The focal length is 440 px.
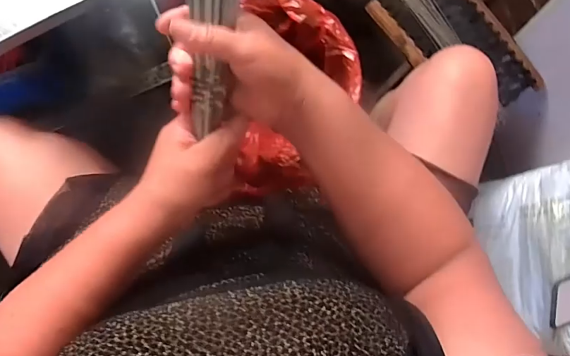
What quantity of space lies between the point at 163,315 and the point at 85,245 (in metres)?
0.103

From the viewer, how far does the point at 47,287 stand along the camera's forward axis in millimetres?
295

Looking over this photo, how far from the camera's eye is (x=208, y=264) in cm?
39.7

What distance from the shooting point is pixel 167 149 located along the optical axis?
340 mm

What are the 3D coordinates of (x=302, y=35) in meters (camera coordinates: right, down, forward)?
(0.037, -0.230, 0.688)

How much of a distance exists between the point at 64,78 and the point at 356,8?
0.666 m

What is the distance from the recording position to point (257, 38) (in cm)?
31.4

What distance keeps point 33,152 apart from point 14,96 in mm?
452

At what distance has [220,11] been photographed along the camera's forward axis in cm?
31.5

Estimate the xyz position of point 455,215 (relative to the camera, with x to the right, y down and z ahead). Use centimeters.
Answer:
(15.0, 3.3, 35.3)

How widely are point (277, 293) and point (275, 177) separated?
36.6cm

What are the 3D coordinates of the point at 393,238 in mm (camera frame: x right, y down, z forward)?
(91, 49, 347)

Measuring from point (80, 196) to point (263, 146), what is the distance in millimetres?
269

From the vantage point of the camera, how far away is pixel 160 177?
0.333 metres

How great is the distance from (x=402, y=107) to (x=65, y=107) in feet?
2.178

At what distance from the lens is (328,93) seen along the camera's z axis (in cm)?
33.7

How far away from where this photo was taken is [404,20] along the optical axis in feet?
2.338

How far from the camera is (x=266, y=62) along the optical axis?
1.014 feet
